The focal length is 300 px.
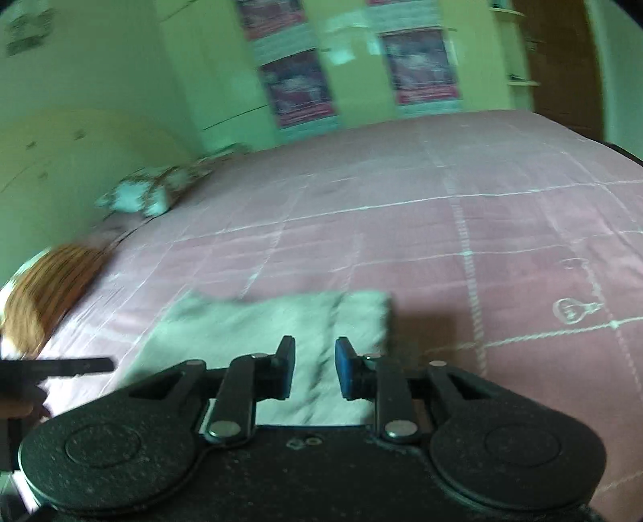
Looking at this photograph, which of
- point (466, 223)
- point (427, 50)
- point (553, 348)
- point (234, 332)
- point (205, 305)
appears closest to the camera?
point (553, 348)

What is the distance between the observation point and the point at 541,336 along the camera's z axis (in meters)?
0.205

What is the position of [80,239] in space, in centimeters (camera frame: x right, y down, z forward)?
(-81.0, -12.1, 79.8)

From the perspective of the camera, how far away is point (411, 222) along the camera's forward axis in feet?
1.380

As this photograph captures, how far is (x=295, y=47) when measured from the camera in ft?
4.572

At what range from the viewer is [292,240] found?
0.484m

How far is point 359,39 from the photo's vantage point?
4.271 ft

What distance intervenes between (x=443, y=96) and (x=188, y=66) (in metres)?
1.650

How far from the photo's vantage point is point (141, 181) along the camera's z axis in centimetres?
95.5

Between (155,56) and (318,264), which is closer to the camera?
(318,264)

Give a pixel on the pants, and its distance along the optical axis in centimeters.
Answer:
[261, 321], 26.7 centimeters

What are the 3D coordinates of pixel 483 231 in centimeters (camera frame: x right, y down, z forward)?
(22.2, -5.6, 35.0)

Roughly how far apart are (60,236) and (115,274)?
25.14 inches

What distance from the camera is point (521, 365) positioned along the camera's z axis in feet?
0.637

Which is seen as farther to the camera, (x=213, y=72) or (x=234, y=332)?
(x=213, y=72)

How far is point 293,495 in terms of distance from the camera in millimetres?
43

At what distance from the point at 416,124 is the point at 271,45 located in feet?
3.717

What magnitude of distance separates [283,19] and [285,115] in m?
0.653
